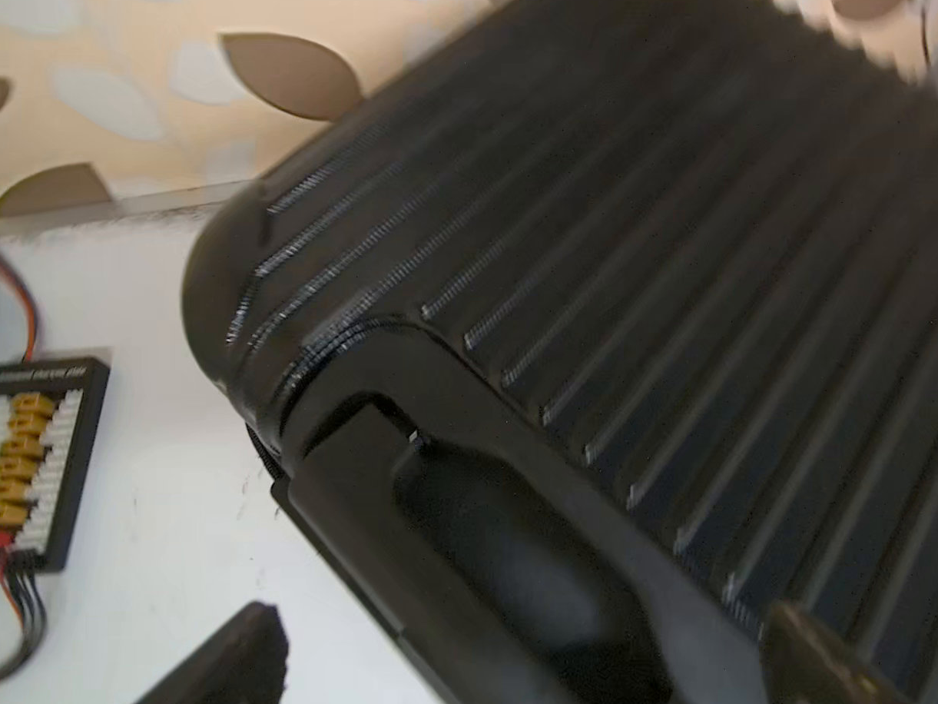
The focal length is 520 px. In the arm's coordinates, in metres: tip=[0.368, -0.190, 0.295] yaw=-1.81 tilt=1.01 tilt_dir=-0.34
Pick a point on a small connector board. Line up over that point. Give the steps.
Small connector board: at (28, 460)
Going straight down, the gripper lands at: (491, 639)
Error right in the image ≈ -0.295 m
Error up in the image ≈ 0.105 m
Image right, in the arm's axes = (cos(yaw), sin(yaw)) = (cos(-1.81), sin(-1.81)) = (-0.237, -0.972)
Image up, in the arm's axes = (-sin(yaw), cos(yaw)) = (0.972, -0.237)
Move = error right × image right + error up × image up = -0.295 × (-0.237, -0.972) + 0.105 × (0.972, -0.237) = (0.172, 0.262) m
Goal = tip + move = (0.368, -0.190) + (0.172, 0.262) = (0.540, 0.072) m
Distance to move = √(0.172² + 0.262²) = 0.313 m
Lined up to begin with (within 0.02 m)? 0.313 ≥ 0.02, so no
